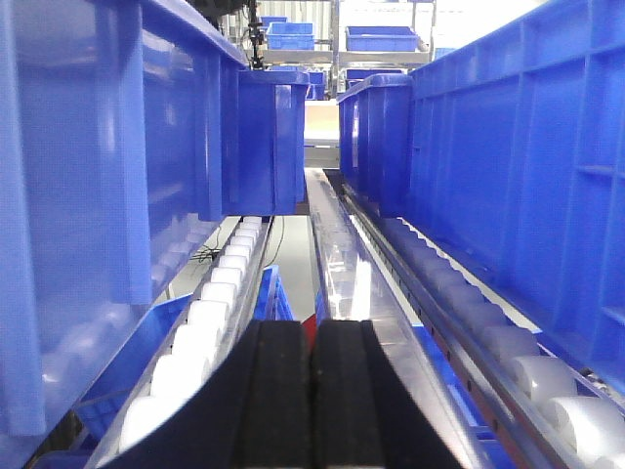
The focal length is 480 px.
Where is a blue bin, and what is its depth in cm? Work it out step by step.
Position in the image: (376, 107)
Opposite edges: (372, 201), (376, 75)
Size in pixels = sqrt((376 - 372)^2 + (201 - 75)^2) = 126 px
Actual size ≈ 15.7 cm
Distance = focal length * actual size / size in pixels = 480 * 15.7 / 126 = 59.8 cm
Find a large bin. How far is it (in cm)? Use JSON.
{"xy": [520, 171], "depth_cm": 29.3}
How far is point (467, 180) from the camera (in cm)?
38.9
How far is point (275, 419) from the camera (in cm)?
7.4
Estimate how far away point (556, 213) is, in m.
0.26
